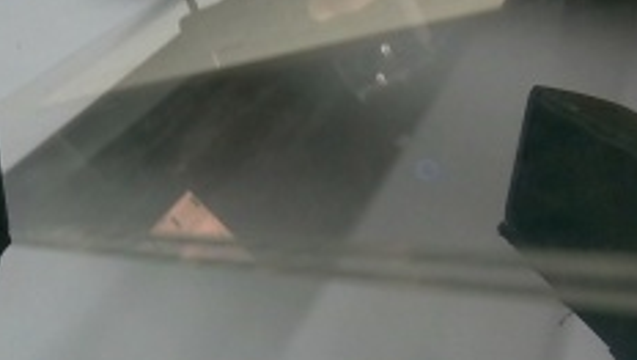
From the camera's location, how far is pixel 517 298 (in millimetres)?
203

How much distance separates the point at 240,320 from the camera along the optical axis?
0.191m

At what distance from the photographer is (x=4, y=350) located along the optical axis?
177mm

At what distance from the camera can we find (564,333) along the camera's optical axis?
0.194 m

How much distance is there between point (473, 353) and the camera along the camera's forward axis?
0.187 metres

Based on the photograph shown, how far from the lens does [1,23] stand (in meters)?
0.347

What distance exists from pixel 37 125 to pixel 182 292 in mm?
125

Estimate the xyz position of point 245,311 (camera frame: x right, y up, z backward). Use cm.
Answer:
(-2.4, -4.3, -19.3)

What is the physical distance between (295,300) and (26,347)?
0.087 metres

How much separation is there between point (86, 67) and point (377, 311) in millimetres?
204

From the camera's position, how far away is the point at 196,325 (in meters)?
0.188

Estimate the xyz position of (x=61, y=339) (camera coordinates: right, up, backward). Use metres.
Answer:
(-0.082, -0.051, -0.181)

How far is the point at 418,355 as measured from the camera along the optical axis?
0.607 ft

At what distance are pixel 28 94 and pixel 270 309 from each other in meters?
0.178

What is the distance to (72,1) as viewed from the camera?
0.368 meters

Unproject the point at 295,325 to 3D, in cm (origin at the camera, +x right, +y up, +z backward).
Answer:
(-0.8, -4.6, -19.0)

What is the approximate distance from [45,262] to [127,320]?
4.3 cm
